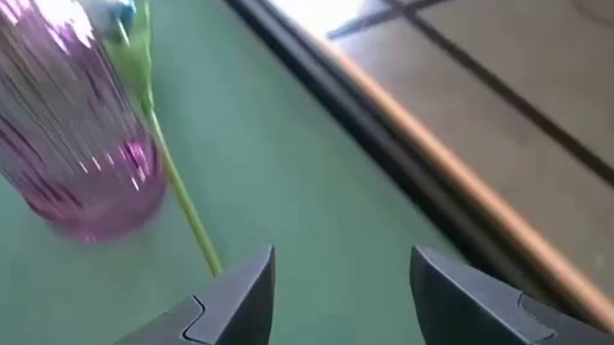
Which half of the frame is the better place to drop a tool that must not touch the pink vase, left or right?
Answer:
right
Does the left side of the frame lie nearer to the pink vase than the right side does?
Answer:
yes
